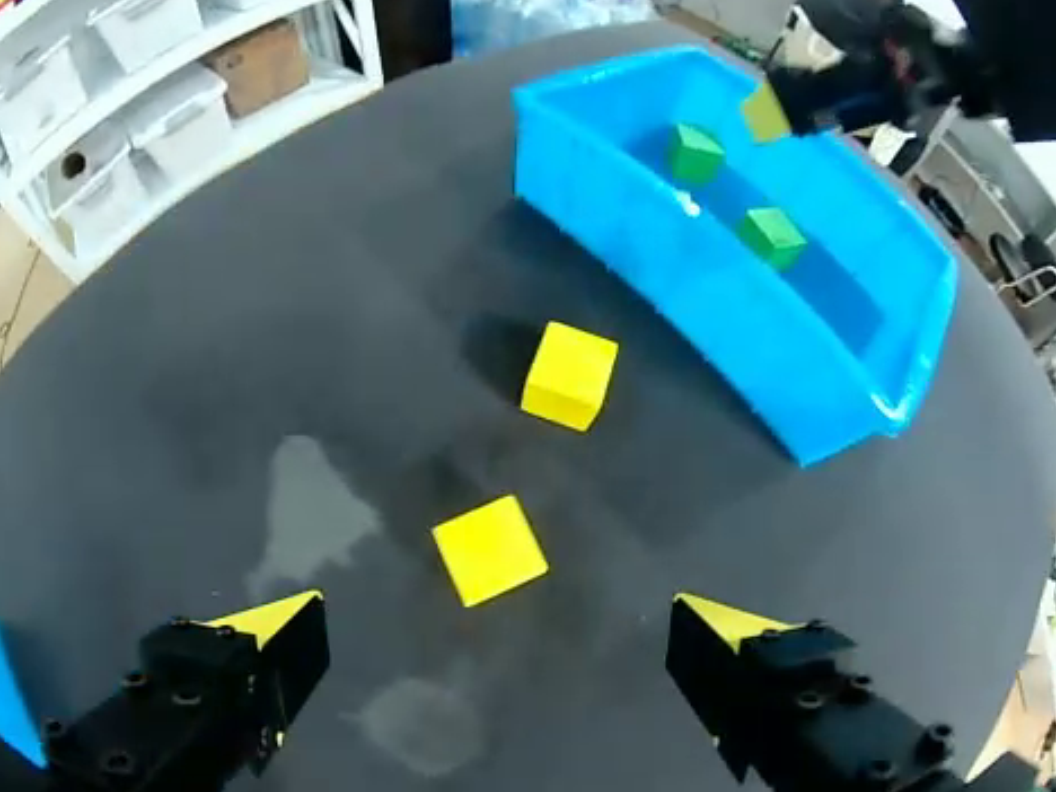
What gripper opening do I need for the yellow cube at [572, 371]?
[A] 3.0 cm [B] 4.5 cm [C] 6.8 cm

A

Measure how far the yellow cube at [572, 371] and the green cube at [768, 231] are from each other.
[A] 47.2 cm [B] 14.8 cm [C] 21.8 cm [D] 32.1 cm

B

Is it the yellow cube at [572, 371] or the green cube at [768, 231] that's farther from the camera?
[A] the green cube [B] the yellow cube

A

